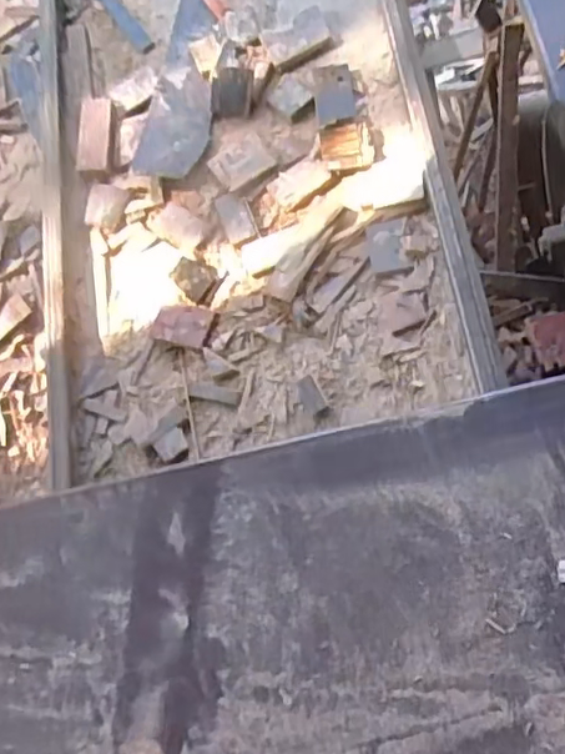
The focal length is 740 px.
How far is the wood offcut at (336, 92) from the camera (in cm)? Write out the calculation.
Edges: (335, 65), (335, 125)
Actual span ~ 7.8 cm
Span in the image = 125 - 65 = 60 px
Distance = focal length * actual span / span in the image = 740 * 7.8 / 60 = 96.2 cm
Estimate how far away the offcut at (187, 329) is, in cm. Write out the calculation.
Edges: (151, 326), (213, 326)
Actual span ~ 7.4 cm
Span in the image = 213 - 151 = 62 px
Distance = focal length * actual span / span in the image = 740 * 7.4 / 62 = 88.3 cm
